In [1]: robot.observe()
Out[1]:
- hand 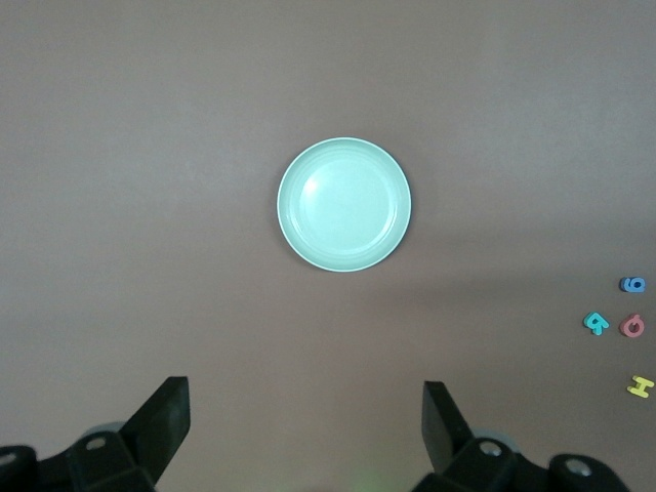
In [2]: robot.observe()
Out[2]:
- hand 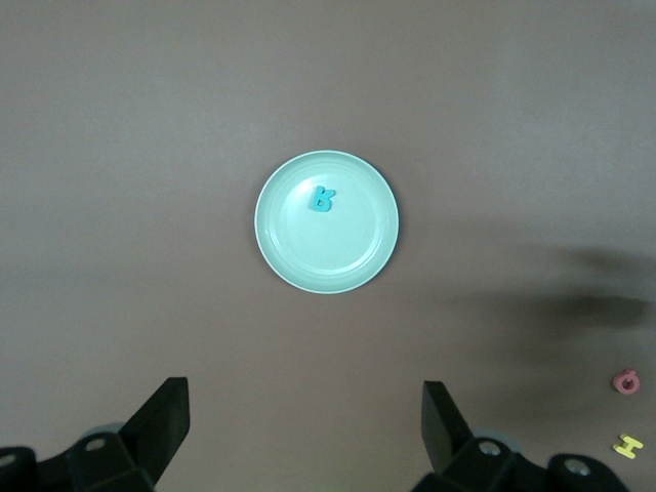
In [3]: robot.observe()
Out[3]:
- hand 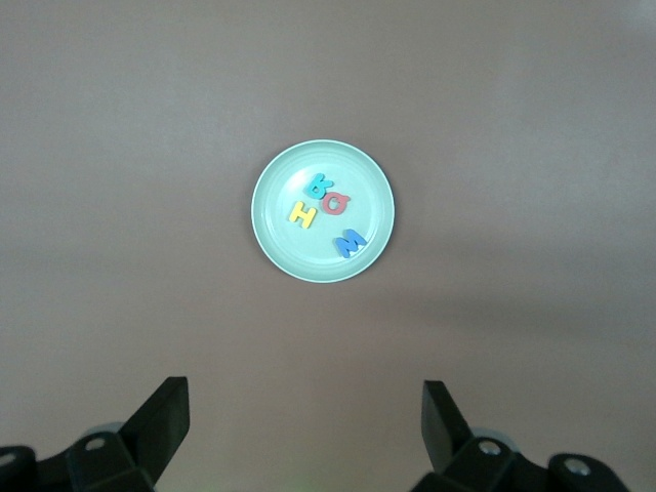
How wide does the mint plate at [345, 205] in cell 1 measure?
0.201 m

